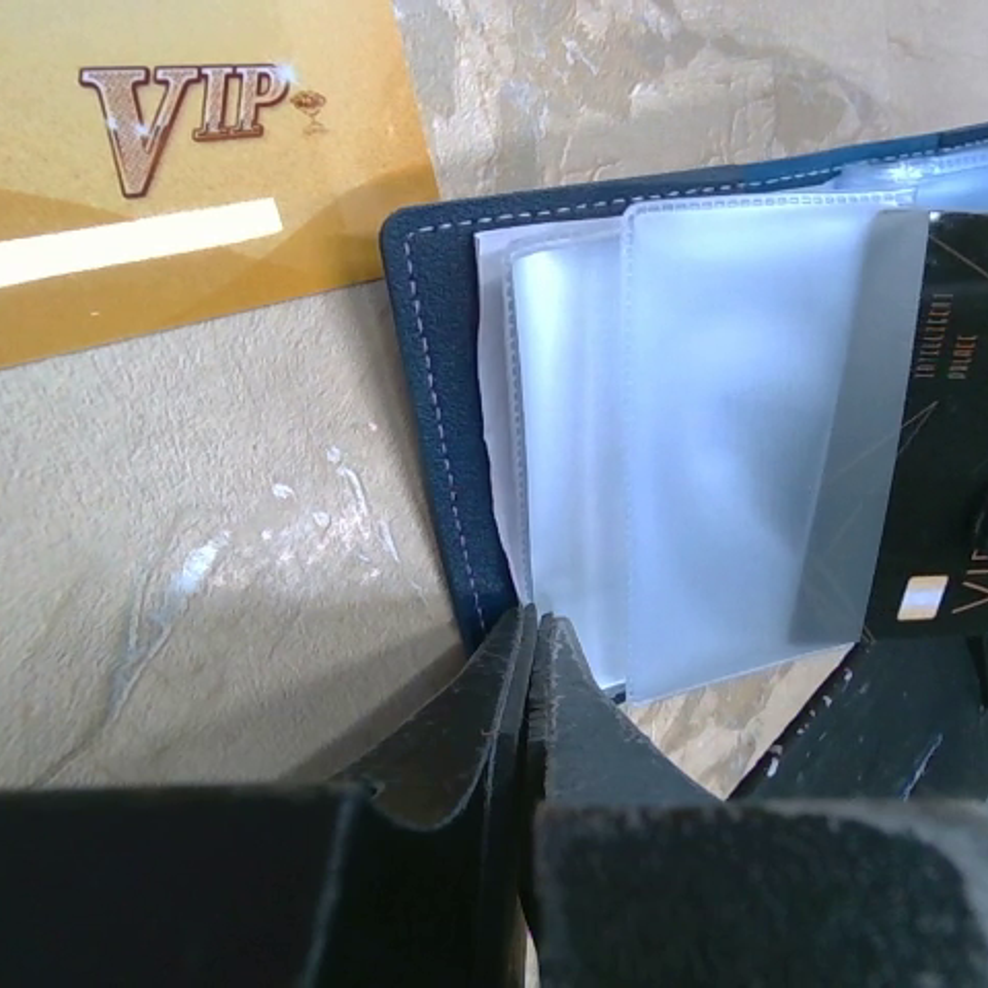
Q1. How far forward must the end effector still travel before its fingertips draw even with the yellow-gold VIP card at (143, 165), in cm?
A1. 2.1 cm

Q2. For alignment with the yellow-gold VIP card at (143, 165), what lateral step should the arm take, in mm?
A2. left 48 mm

